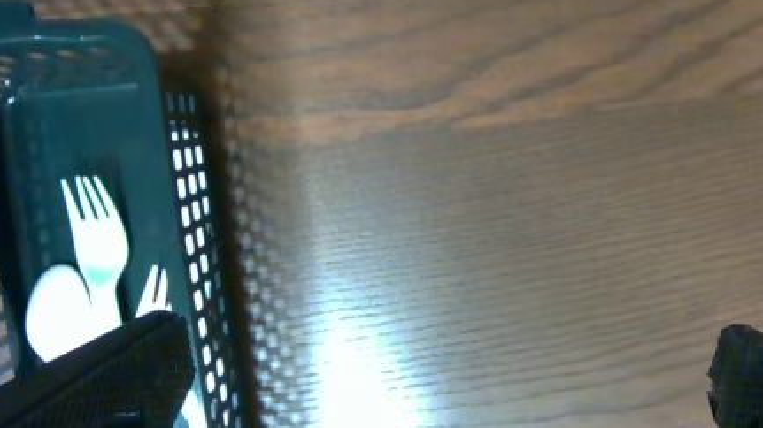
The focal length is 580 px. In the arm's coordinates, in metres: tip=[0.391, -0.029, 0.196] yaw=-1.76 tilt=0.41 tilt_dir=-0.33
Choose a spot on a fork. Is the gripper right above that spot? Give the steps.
Fork: at (94, 220)
Where the gripper would land: (424, 209)
Gap right in the picture ~ -0.165 m
Gap up in the picture ~ -0.005 m
Picture right, in the arm's axes = (cos(yaw), sin(yaw)) = (cos(-1.76), sin(-1.76)) = (-0.188, -0.982)
Picture up, in the arm's axes = (-sin(yaw), cos(yaw)) = (0.982, -0.188)
Move = gap right * picture right + gap up * picture up = -0.165 * (-0.188, -0.982) + (-0.005) * (0.982, -0.188) = (0.026, 0.163) m
Target = tip + move = (0.391, -0.029) + (0.026, 0.163) = (0.417, 0.134) m
Length of the move = sqrt(0.026**2 + 0.163**2) = 0.165 m
Lined up (within 0.02 m)? 0.165 >= 0.02, so no
